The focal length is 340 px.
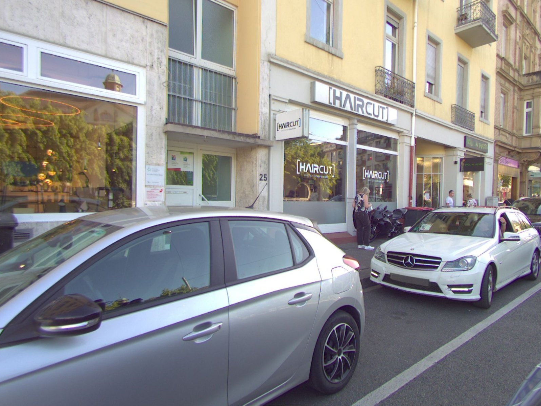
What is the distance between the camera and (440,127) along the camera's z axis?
533 inches

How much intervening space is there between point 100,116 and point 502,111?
21.0 metres

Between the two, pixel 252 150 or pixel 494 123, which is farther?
pixel 494 123

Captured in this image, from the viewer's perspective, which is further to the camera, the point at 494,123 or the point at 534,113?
the point at 534,113

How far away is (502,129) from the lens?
18385mm

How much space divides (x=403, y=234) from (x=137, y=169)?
190 inches

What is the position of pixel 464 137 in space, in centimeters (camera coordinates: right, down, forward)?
(884, -286, 1512)

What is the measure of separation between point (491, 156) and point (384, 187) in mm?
8083

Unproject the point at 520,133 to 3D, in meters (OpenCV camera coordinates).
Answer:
(15.41, -4.15, 20.31)

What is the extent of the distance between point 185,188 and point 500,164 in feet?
59.7

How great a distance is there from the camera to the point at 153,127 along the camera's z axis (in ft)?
20.0

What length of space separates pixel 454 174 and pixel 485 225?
10.00m

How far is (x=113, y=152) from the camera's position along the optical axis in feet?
25.5

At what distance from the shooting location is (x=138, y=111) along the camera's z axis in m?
5.88

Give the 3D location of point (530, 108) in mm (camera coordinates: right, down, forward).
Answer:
(16335, -5735, 20670)

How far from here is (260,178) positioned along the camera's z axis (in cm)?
771

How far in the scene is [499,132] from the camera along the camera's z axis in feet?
59.5

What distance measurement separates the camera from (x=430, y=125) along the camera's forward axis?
1299 centimetres

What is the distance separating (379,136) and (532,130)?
14.1 m

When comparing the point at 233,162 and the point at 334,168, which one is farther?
the point at 334,168

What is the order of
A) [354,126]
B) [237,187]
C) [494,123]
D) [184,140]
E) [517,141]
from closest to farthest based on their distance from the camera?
[184,140]
[237,187]
[354,126]
[494,123]
[517,141]

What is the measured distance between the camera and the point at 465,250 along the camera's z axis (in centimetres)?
476

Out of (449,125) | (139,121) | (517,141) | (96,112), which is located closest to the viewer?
(139,121)
